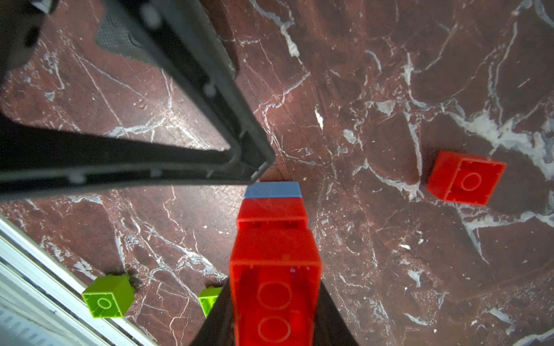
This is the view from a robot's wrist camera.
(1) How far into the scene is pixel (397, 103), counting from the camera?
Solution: 14.5 centimetres
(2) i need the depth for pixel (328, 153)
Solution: 15.9 centimetres
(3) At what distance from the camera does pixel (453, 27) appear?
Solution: 12.9 centimetres
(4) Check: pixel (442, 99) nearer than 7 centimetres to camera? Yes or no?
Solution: No
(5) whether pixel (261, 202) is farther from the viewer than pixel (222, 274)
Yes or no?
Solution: No
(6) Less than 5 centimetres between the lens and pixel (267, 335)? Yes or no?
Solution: No
